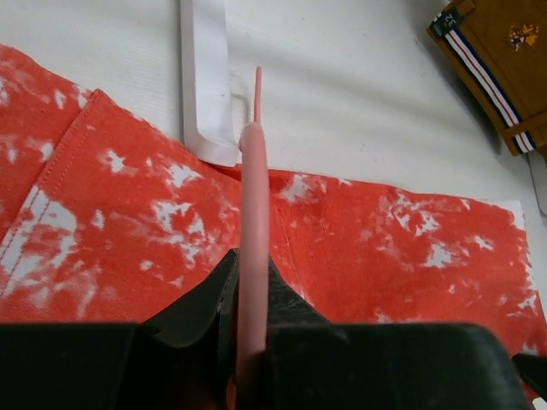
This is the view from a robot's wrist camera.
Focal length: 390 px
Input: Of point column 440, row 54 and point column 518, row 302, which lies nearer to the camera?
a) point column 518, row 302 b) point column 440, row 54
Output: a
Input: Of point column 117, row 350 and point column 542, row 96, which lies nearer to the camera?
a) point column 542, row 96 b) point column 117, row 350
Output: b
Input: Of point column 419, row 104 and point column 174, row 142, which lies nearer to the camera?
a) point column 419, row 104 b) point column 174, row 142
Output: b
Input: If I'm looking through this camera, how far away is point column 31, row 287?
a) 11.0 cm b) 17.7 cm c) 4.2 cm d) 6.8 cm
Output: b
